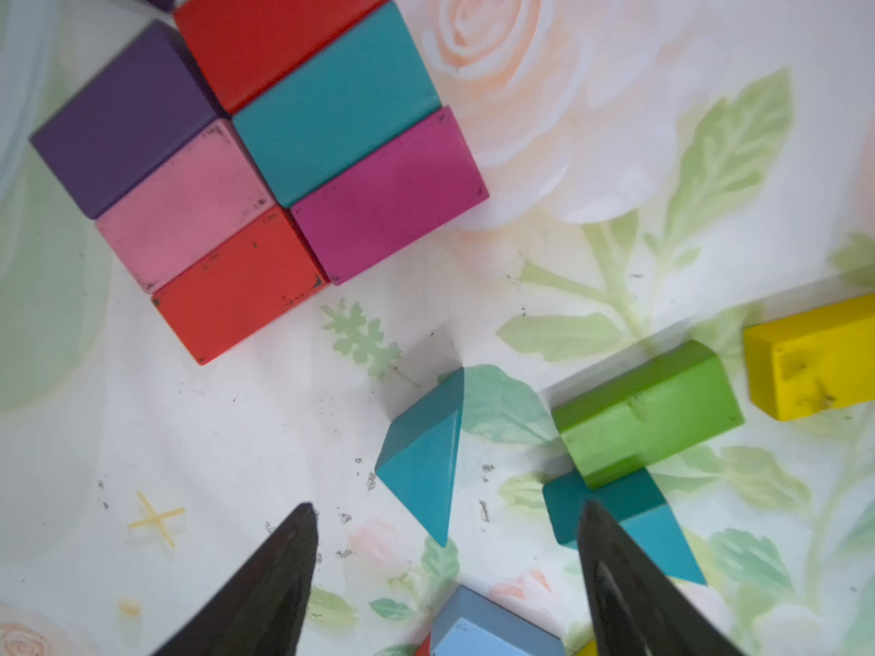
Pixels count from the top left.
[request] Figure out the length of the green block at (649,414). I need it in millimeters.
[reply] 60
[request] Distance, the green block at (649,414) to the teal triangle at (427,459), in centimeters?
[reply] 8.1
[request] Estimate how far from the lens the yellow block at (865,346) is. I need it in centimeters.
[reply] 12.1
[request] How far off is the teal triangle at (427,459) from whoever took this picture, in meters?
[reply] 0.126
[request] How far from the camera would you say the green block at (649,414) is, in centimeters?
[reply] 13.3
